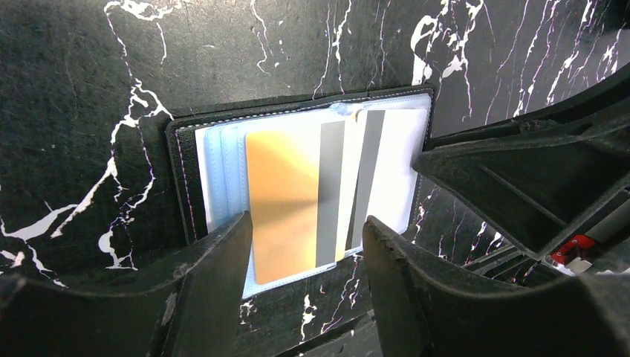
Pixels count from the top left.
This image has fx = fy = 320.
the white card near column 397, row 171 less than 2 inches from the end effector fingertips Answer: No.
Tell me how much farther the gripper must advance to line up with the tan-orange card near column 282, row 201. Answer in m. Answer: About 0.010 metres.
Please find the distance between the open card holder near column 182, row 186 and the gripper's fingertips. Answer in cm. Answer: About 5.5 centimetres.
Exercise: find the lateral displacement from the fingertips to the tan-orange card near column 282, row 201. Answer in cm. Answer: Left by 1.0 centimetres.
